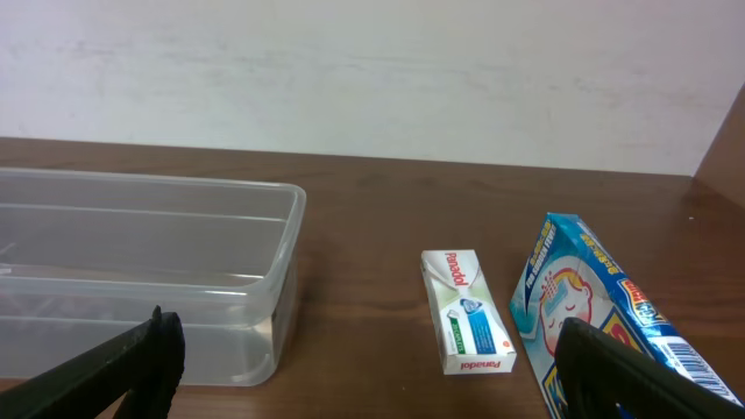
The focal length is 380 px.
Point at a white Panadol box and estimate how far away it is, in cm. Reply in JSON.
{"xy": [477, 349], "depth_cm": 27.0}
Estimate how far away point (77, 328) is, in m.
0.228
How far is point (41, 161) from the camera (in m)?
0.538
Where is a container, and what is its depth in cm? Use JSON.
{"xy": [122, 243], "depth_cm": 33.8}
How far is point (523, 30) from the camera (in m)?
0.518
